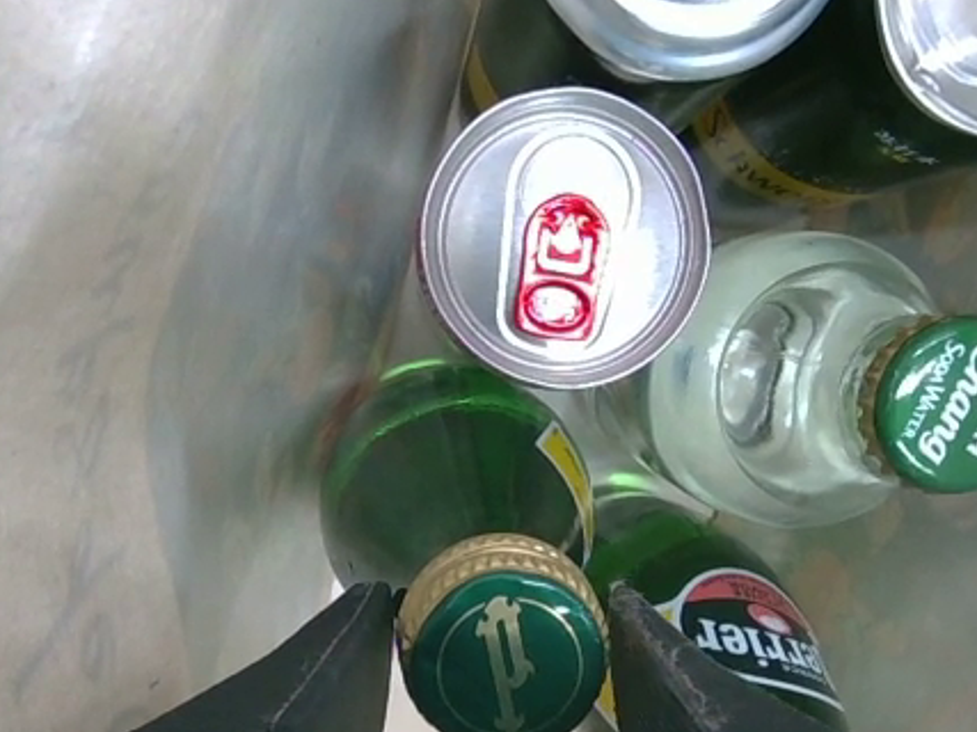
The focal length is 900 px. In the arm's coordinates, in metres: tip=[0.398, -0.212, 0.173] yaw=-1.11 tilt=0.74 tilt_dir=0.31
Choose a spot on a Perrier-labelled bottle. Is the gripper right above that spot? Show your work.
Perrier-labelled bottle: pixel (760, 641)
Spot straight below the gripper: (493, 608)
Gap right in the image ≈ 0.057 m
Gap up in the image ≈ -0.016 m
Image right, in the arm's axes = (cos(yaw), sin(yaw)) = (cos(-1.11), sin(-1.11)) = (0.445, -0.896)
Image up, in the arm's axes = (-sin(yaw), cos(yaw)) = (0.896, 0.445)
Move = gap right × image right + gap up × image up = 0.057 × (0.445, -0.896) + (-0.016) × (0.896, 0.445) = (0.011, -0.058) m
Goal = tip + move = (0.398, -0.212) + (0.011, -0.058) = (0.409, -0.270) m
Distance to move = √(0.011² + (-0.058)²) = 0.059 m
Lined up (within 0.02 m)? 0.059 ≥ 0.02, so no
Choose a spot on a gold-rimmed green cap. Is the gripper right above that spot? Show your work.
Gold-rimmed green cap: pixel (502, 671)
Spot straight below the gripper: (493, 608)
Gap right in the image ≈ -0.004 m
Gap up in the image ≈ 0.002 m
Image right, in the arm's axes = (cos(yaw), sin(yaw)) = (cos(-1.11), sin(-1.11)) = (0.445, -0.896)
Image up, in the arm's axes = (-sin(yaw), cos(yaw)) = (0.896, 0.445)
Move = gap right × image right + gap up × image up = -0.004 × (0.445, -0.896) + 0.002 × (0.896, 0.445) = (0.000, 0.004) m
Goal = tip + move = (0.398, -0.212) + (0.000, 0.004) = (0.398, -0.208) m
Distance to move = √(0.000² + 0.004²) = 0.004 m
Lined up (within 0.02 m)? 0.004 < 0.02, so yes
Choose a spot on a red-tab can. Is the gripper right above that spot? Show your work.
Red-tab can: pixel (566, 236)
Spot straight below the gripper: (493, 608)
Gap right in the image ≈ 0.014 m
Gap up in the image ≈ 0.061 m
Image right, in the arm's axes = (cos(yaw), sin(yaw)) = (cos(-1.11), sin(-1.11)) = (0.445, -0.896)
Image up, in the arm's axes = (-sin(yaw), cos(yaw)) = (0.896, 0.445)
Move = gap right × image right + gap up × image up = 0.014 × (0.445, -0.896) + 0.061 × (0.896, 0.445) = (0.061, 0.015) m
Goal = tip + move = (0.398, -0.212) + (0.061, 0.015) = (0.459, -0.197) m
Distance to move = √(0.061² + 0.015²) = 0.063 m
Lined up (within 0.02 m)? 0.063 ≥ 0.02, so no
